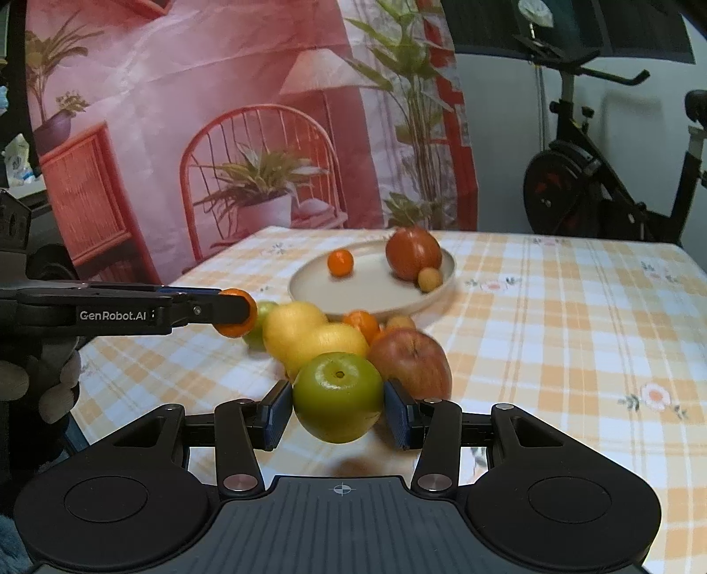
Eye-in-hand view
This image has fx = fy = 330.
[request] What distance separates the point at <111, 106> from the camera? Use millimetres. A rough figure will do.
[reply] 520
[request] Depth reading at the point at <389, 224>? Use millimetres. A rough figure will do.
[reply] 963
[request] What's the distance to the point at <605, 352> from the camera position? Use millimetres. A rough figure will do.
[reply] 210
